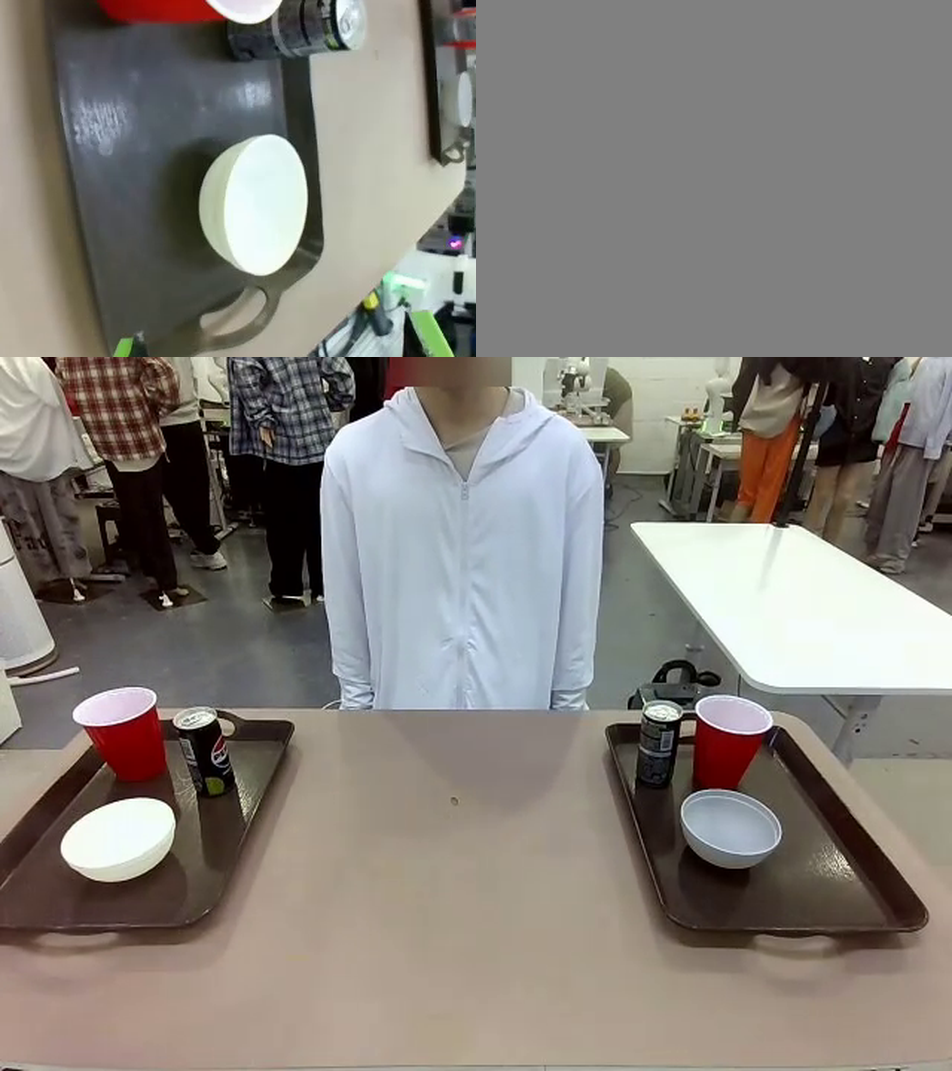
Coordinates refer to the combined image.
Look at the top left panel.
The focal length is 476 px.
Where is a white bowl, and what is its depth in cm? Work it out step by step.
Pixel: (254, 204)
Opposite edges: (252, 137), (252, 275)
Apparent size = 275 - 137 = 138 px
Actual size ~ 10.6 cm
Depth = focal length * actual size / apparent size = 476 * 10.6 / 138 = 36.6 cm
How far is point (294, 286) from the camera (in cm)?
52.0
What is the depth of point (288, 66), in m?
0.482
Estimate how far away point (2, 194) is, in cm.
25.8
